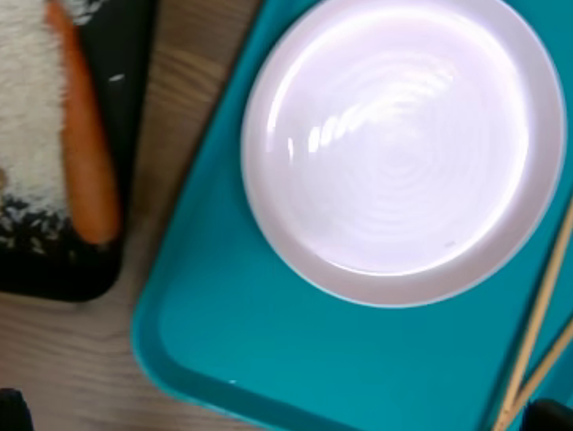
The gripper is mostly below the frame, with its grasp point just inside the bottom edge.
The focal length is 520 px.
**Question:** Say which of the teal tray at (375, 382) and the carrot at (94, 200) is closer to the gripper's fingertips.
(A) the teal tray
(B) the carrot
**Answer:** B

**Question:** Please say distance from gripper finger tip until the plate at (404, 138).
(A) 0.08m
(B) 0.14m
(C) 0.24m
**Answer:** C

